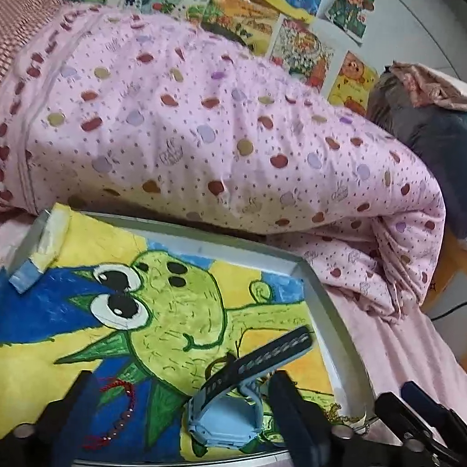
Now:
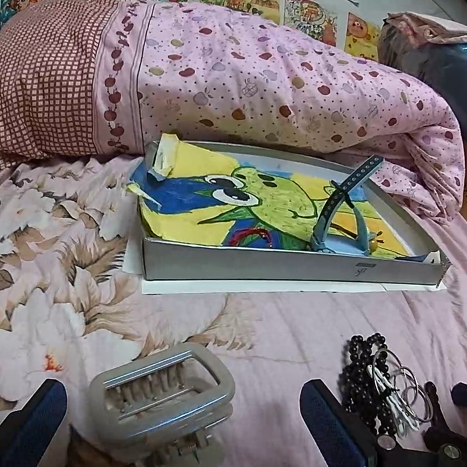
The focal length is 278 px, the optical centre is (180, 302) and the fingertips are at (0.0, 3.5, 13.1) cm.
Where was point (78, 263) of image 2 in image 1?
out of view
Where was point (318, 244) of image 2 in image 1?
[191, 420]
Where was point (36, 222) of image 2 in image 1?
out of view
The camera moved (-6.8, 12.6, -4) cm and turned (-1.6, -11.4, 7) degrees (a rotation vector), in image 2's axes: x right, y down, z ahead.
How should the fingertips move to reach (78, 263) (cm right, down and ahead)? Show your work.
In image 1: out of view, so can't triangulate
Depth ~ 20.5 cm
Right of the camera ~ -8.0 cm
Down from the camera ~ -3.1 cm
Offset = (right, down, depth) - fingertips = (-8.0, -3.1, 20.5) - (0.0, 3.5, 13.1) = (-8.0, -6.6, 7.4) cm
Between the fingers? no
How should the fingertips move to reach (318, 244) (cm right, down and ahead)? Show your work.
In image 1: (191, 420)
Lens distortion: too large to triangulate
Depth ~ 21.8 cm
Right of the camera ~ 12.1 cm
Down from the camera ~ -5.0 cm
Offset = (right, down, depth) - fingertips = (12.1, -5.0, 21.8) - (0.0, 3.5, 13.1) = (12.1, -8.5, 8.7) cm
Between the fingers? no
